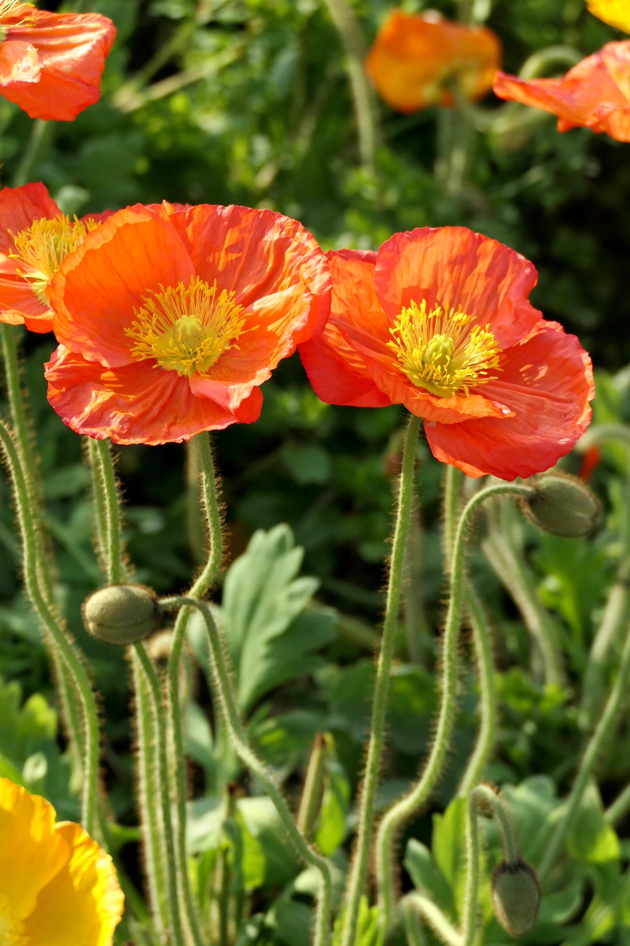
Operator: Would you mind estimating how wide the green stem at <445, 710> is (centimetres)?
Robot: Roughly 0.3 cm
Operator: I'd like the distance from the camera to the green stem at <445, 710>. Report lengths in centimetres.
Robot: Roughly 44.2 cm
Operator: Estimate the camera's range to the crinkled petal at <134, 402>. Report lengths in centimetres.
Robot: Roughly 40.5 cm
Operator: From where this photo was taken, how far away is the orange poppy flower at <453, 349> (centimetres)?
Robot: Roughly 43.2 cm
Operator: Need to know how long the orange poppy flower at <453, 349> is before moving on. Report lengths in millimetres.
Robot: Roughly 78 mm
